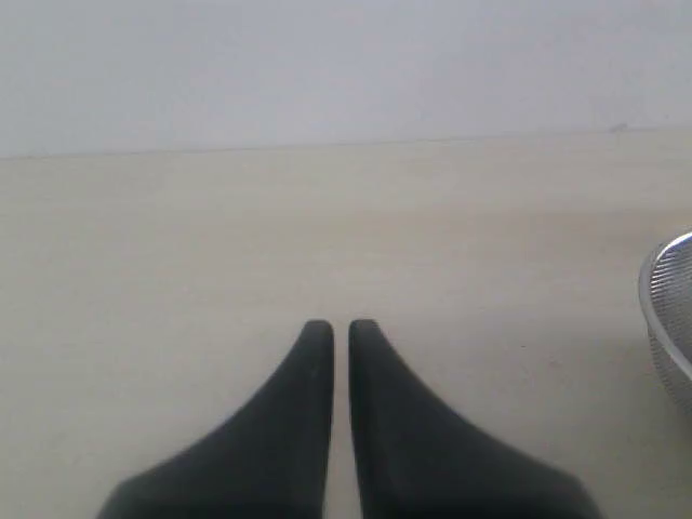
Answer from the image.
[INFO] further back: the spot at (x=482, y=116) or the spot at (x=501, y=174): the spot at (x=482, y=116)
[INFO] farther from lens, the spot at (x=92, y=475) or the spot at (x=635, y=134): the spot at (x=635, y=134)
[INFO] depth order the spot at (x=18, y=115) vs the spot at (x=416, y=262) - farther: the spot at (x=18, y=115)
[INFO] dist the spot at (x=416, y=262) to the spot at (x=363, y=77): 28.9 cm
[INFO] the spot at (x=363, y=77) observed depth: 63.7 cm
